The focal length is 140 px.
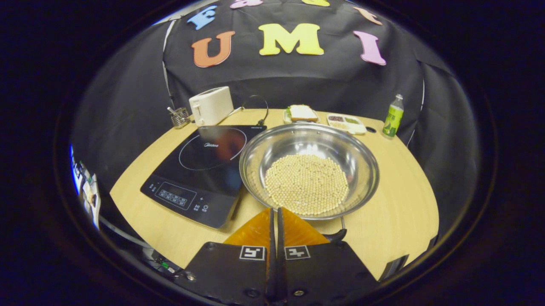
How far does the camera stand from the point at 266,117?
60.2cm

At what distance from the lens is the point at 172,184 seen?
0.232m

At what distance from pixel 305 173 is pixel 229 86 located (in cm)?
73.9

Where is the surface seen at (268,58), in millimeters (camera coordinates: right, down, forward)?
(-28, -619, 581)

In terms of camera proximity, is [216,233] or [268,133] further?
[268,133]

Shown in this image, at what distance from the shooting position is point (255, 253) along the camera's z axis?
61 mm

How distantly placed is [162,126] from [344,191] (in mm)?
1138

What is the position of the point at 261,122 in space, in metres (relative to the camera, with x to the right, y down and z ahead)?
(-0.046, -0.149, 0.518)

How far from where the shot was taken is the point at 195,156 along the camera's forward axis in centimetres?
30.6

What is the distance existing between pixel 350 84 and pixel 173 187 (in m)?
0.924

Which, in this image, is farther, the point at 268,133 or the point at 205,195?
the point at 268,133

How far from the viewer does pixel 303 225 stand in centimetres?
10.4

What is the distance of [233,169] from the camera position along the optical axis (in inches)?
10.70

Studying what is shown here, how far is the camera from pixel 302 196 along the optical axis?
25.3cm

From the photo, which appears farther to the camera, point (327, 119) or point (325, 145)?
point (327, 119)

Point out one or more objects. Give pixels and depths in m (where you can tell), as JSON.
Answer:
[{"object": "white toaster", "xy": [211, 105], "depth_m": 0.482}, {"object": "dark pot handle", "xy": [337, 234], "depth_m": 0.185}, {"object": "black induction cooktop", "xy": [204, 168], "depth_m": 0.273}, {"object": "divided tray", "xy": [344, 122], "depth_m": 0.507}, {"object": "green bottle", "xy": [394, 115]}, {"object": "sandwich plate", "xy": [301, 113], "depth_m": 0.544}]

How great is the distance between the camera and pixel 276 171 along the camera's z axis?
1.017 feet

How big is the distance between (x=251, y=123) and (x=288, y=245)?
547 mm
